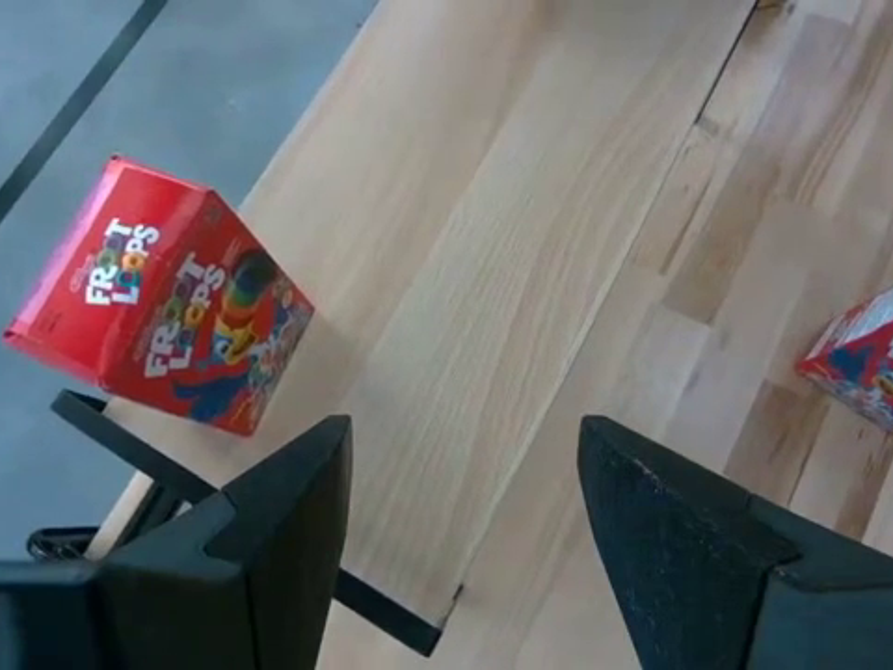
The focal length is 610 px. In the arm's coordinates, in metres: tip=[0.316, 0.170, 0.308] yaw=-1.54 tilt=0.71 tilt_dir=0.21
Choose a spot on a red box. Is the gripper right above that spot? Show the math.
Red box: at (164, 296)
Where the gripper would land: (511, 529)
Gap right in the picture ≈ -0.102 m
Gap up in the picture ≈ 0.060 m
Picture right, in the arm's axes = (cos(yaw), sin(yaw)) = (cos(-1.54), sin(-1.54)) = (0.031, -1.000)
Picture up, in the arm's axes = (-sin(yaw), cos(yaw)) = (1.000, 0.031)
Move = gap right · picture right + gap up · picture up = -0.102 · (0.031, -1.000) + 0.060 · (1.000, 0.031) = (0.057, 0.104) m
Goal = tip + move = (0.316, 0.170) + (0.057, 0.104) = (0.373, 0.274) m
Distance to move = √(0.057² + 0.104²) = 0.119 m
Lined up (within 0.02 m)? 0.119 ≥ 0.02, so no
